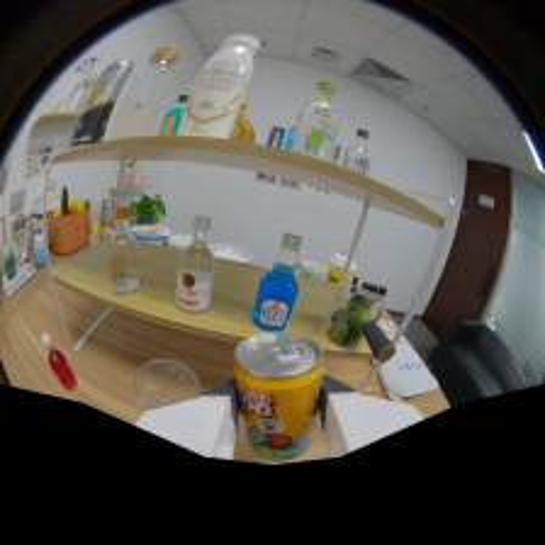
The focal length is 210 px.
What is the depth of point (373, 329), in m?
0.180
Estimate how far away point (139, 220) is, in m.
1.202
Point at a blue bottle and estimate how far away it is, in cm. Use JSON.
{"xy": [278, 288], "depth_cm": 20.0}
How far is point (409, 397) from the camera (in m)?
0.329
